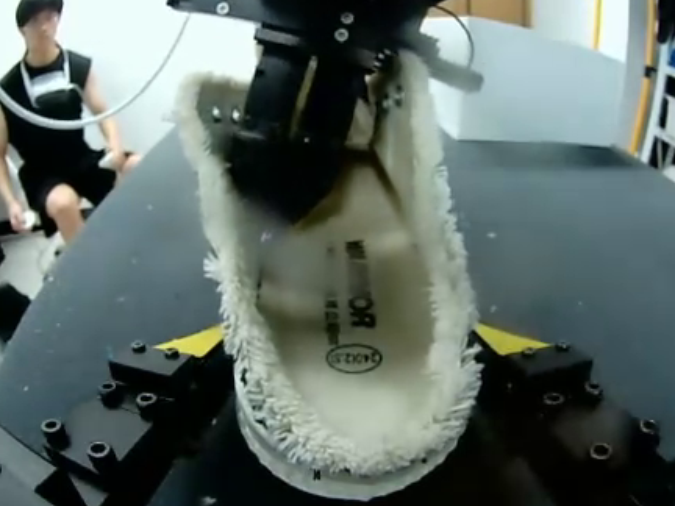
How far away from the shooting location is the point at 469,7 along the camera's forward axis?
1093mm

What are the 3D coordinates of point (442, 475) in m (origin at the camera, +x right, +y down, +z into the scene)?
(0.032, 0.074, 0.086)

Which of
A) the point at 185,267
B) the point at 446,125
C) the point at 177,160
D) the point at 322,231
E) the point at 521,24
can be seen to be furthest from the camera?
the point at 521,24

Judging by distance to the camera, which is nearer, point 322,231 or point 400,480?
point 400,480

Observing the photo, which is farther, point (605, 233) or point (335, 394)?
point (605, 233)

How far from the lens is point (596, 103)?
319mm

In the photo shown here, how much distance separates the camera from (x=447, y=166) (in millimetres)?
280

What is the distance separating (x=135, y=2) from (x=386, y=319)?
1.768m

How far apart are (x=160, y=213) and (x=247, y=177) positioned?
129 millimetres

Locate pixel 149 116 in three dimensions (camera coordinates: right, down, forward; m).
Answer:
(-0.944, -0.642, 1.346)

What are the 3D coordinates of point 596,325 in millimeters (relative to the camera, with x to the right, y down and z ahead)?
(127, 41, 125)

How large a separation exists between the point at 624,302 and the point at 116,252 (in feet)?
1.010

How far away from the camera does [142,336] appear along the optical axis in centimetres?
13.1

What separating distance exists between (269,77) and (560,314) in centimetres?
17.0

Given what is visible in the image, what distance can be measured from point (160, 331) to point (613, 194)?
37.6cm

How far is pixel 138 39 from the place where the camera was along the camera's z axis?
43.98 inches

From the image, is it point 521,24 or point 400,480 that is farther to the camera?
point 521,24

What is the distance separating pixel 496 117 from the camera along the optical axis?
32.9 centimetres

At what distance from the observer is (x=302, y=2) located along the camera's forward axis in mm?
93

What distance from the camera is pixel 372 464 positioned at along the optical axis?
6.7 cm

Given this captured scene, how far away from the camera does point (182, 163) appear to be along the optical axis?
0.981 feet

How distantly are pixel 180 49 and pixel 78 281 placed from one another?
1504mm

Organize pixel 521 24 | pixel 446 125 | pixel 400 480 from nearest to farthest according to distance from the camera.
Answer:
pixel 400 480 < pixel 446 125 < pixel 521 24
